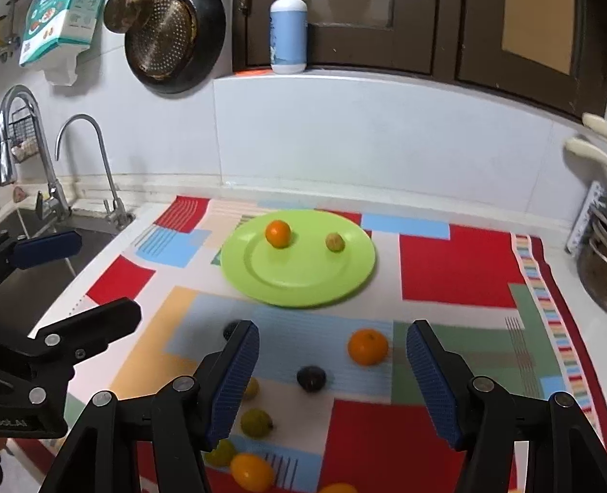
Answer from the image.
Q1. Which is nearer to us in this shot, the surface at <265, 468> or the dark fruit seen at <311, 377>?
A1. surface at <265, 468>

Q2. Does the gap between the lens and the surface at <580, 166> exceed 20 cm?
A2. yes

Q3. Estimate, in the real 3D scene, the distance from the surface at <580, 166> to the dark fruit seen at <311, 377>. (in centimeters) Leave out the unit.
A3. 57

